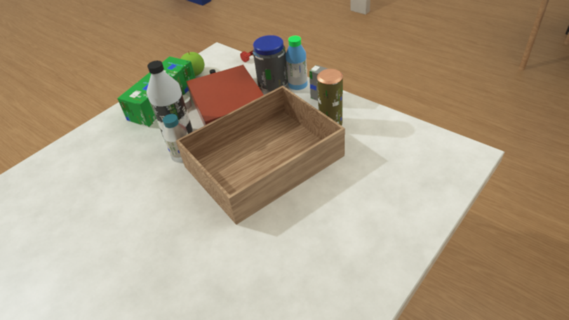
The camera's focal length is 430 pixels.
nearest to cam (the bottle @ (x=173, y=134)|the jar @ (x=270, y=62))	the bottle
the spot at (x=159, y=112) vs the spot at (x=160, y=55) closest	the spot at (x=159, y=112)
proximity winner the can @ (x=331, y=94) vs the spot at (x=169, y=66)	the can @ (x=331, y=94)
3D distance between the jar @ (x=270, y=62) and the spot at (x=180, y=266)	53 centimetres
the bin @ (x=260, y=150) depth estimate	94 centimetres
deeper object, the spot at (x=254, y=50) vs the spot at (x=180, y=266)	the spot at (x=254, y=50)
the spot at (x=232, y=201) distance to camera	76 centimetres
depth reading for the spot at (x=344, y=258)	74 centimetres
